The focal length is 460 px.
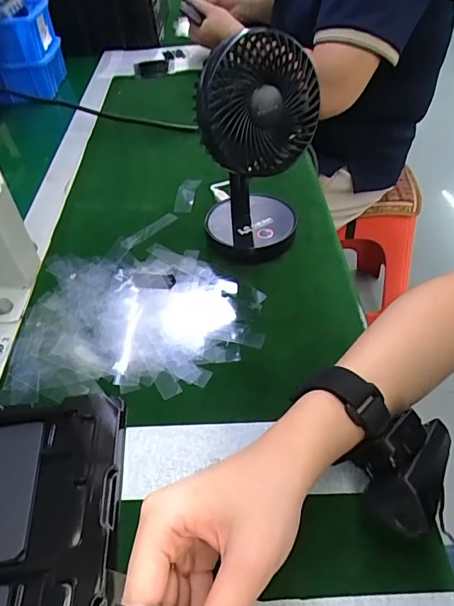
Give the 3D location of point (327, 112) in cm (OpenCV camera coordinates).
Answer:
(18.2, -34.3, 82.3)

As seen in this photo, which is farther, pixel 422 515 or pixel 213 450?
pixel 213 450

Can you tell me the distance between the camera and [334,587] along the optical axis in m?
0.253

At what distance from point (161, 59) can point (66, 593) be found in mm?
1056

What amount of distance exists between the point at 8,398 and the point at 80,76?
0.966 meters

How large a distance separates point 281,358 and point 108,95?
66.6 cm

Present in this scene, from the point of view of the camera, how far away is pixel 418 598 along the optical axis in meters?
0.248

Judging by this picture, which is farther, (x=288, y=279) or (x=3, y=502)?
(x=288, y=279)

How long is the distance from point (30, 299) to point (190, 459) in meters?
0.230

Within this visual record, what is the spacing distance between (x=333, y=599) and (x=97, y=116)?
0.692m

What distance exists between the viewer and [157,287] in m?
0.428

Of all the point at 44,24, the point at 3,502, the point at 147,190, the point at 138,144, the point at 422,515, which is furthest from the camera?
the point at 44,24

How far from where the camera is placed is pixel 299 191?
50.7cm

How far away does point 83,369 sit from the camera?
366mm

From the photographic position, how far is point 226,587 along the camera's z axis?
19.2 centimetres

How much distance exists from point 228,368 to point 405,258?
108.3 cm

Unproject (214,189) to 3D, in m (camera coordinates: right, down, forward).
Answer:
(-0.014, -0.132, 0.529)

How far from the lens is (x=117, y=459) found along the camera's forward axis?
0.307 m

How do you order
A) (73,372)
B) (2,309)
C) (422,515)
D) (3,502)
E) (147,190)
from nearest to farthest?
(422,515) → (3,502) → (73,372) → (2,309) → (147,190)

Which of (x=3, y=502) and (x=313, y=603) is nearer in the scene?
(x=313, y=603)

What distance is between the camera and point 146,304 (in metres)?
0.412

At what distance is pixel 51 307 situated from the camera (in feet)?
1.381

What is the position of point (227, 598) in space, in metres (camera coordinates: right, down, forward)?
(0.000, 0.123, 0.189)
